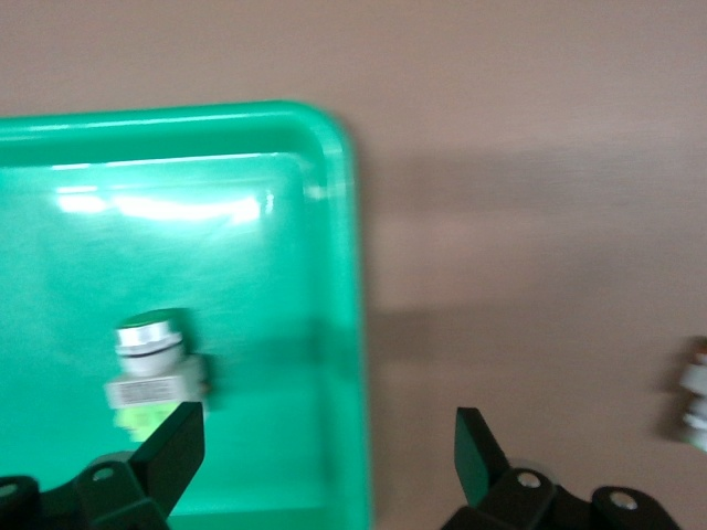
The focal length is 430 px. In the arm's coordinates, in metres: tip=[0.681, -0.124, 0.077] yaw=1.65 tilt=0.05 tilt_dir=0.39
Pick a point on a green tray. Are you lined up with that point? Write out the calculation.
Green tray: pixel (351, 331)
Spot straight below the gripper: (335, 371)
Offset right in the picture ≈ 0.009 m
Offset up in the picture ≈ 0.024 m
Picture right, in the arm's axes = (cos(yaw), sin(yaw)) = (cos(1.65), sin(1.65)) = (-0.079, 0.997)
Picture up, in the arm's axes = (-sin(yaw), cos(yaw)) = (-0.997, -0.079)
Move = offset right × picture right + offset up × picture up = 0.009 × (-0.079, 0.997) + 0.024 × (-0.997, -0.079) = (-0.025, 0.007) m
New position = tip + move = (0.681, -0.124) + (-0.025, 0.007) = (0.656, -0.117) m
Length of the move = √((-0.025)² + 0.007²) = 0.026 m
Lined up (within 0.02 m)? 0.026 ≥ 0.02, so no
